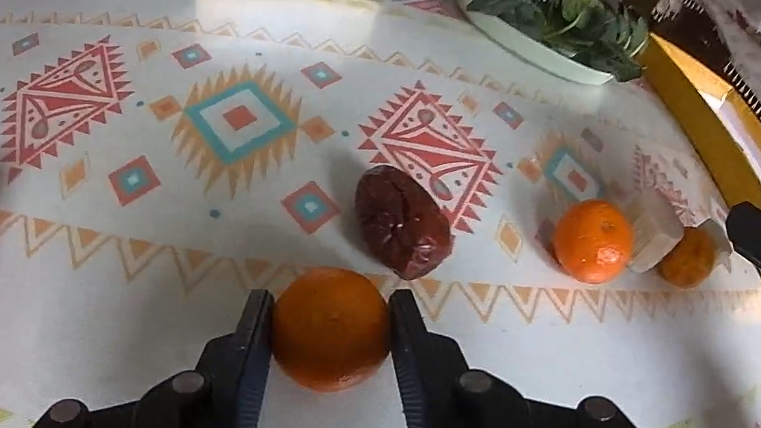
Operator: Ignore everything else; how wide is the wrinkled date at (404, 226), in cm? Tell me briefly.
Robot: To grasp the wrinkled date at (404, 226), the gripper must open about 3 centimetres.
Operator: How far back from the lens is the wrinkled date at (404, 226), in cm? Tell me briefly.
Robot: Looking through the camera, the wrinkled date at (404, 226) is about 13 centimetres away.
